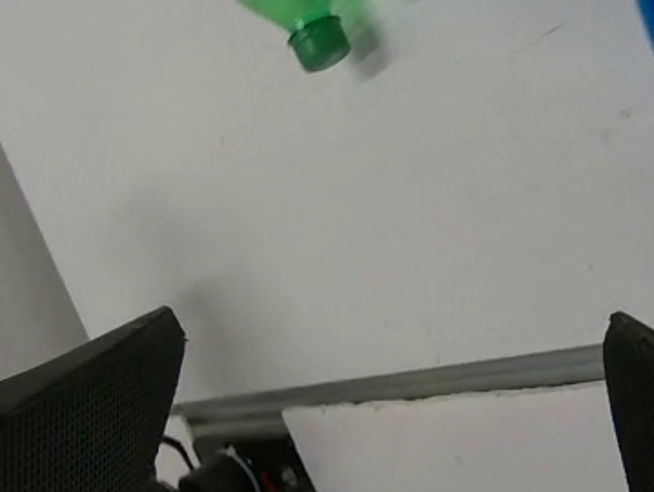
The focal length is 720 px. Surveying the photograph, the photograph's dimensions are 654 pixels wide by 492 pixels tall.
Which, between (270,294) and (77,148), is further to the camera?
(77,148)

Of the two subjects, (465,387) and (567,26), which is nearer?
(567,26)

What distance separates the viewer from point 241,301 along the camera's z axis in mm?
629

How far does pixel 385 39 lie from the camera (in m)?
0.404

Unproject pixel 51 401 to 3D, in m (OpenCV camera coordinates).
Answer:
(-0.038, 0.022, 0.104)

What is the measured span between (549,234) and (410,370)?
168mm

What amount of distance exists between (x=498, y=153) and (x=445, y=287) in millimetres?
100

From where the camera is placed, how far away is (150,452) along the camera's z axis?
13.9 centimetres

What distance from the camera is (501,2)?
33.9 cm

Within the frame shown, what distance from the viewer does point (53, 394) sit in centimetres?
10.5

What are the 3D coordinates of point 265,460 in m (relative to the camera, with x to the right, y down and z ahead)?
(-0.057, 0.202, 0.689)

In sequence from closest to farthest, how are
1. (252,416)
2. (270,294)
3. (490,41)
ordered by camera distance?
(490,41), (270,294), (252,416)

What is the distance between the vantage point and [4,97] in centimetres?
86.1

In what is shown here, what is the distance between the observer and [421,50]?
1.268 ft

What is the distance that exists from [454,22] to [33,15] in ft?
1.690

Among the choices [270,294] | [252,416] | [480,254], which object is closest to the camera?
[480,254]

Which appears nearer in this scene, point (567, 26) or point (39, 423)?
point (39, 423)

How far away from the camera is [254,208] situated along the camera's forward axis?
22.20 inches

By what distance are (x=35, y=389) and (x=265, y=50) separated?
41.2 cm

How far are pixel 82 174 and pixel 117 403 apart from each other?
0.695 metres

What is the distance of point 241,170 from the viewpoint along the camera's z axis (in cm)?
55.8

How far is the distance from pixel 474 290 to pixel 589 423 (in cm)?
10.0

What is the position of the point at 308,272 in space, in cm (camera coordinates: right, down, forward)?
(-1.2, 2.0, 54.0)
